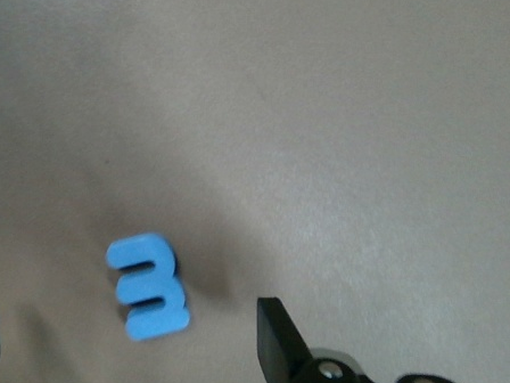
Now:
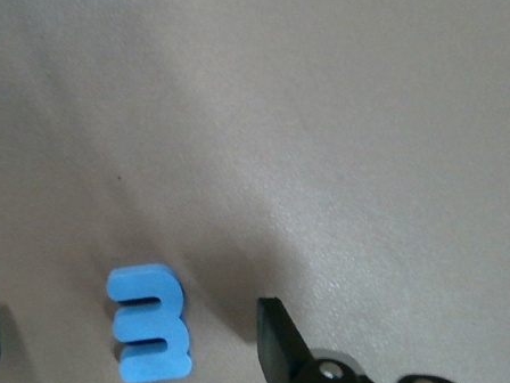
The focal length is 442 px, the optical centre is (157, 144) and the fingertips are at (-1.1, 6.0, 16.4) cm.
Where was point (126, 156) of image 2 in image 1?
[111, 142]
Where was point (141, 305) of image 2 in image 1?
[139, 270]
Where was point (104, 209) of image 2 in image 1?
[96, 188]
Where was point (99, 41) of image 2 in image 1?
[75, 45]
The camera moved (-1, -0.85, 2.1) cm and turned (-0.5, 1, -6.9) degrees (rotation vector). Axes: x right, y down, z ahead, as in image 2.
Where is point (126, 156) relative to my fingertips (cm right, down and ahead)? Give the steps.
Same point in image 1: (111, 142)
Lens distortion: small
Corrected for the turn = (111, 142) rotated by (0.5, -1, 6.9) degrees = (104, 132)
Disparity in y = 132 - 156 = -24 px
Pixels from centre = 132 - 144 = -12 px
Depth = (focal length * move down - pixels from centre * move ahead) / disparity = (442 * (-0.85) - (-12) * 2.1) / (-24) = (-375.7 - (-25.2)) / (-24) = -350.5 / (-24) = 14.6 cm
Right of the camera = (x - centre x) * depth / focal length = (126 - 157) * 14.6 / 442 = -1.0 cm
Down from the camera = (y - centre y) * depth / focal length = (156 - 144) * 14.6 / 442 = 0.4 cm
From the fingertips = (right, down, depth) - fingertips = (-1.0, 0.4, 14.6) - (-1.1, 6.0, 16.4) = (0.1, -5.6, -1.8) cm
Would the fingertips close on that exact spot? no
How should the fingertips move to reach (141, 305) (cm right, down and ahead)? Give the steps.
Same point in image 1: (139, 270)
Lens distortion: small
Corrected for the turn = (139, 270) rotated by (0.5, -1, 6.9) degrees = (117, 262)
Disparity in y = 262 - 305 = -43 px
Pixels from centre = 262 - 144 = 118 px
Depth = (focal length * move down - pixels from centre * move ahead) / disparity = (442 * (-0.85) - 118 * 2.1) / (-43) = (-375.7 - 247.8) / (-43) = -623.5 / (-43) = 14.5 cm
Right of the camera = (x - centre x) * depth / focal length = (141 - 157) * 14.5 / 442 = -0.5 cm
Down from the camera = (y - centre y) * depth / focal length = (305 - 144) * 14.5 / 442 = 5.3 cm
From the fingertips = (right, down, depth) - fingertips = (-0.5, 5.3, 14.5) - (-1.1, 6.0, 16.4) = (0.6, -0.7, -1.9) cm
Would the fingertips close on that exact spot? yes
